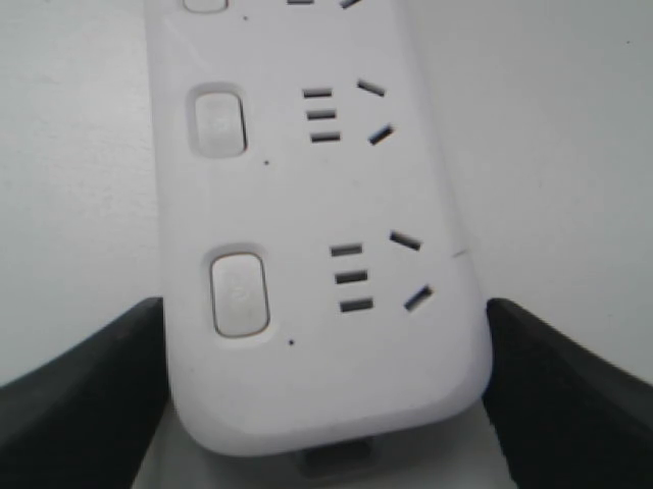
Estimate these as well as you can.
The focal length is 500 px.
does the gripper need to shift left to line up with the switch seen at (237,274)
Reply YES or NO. YES
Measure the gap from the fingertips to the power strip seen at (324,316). 26 millimeters
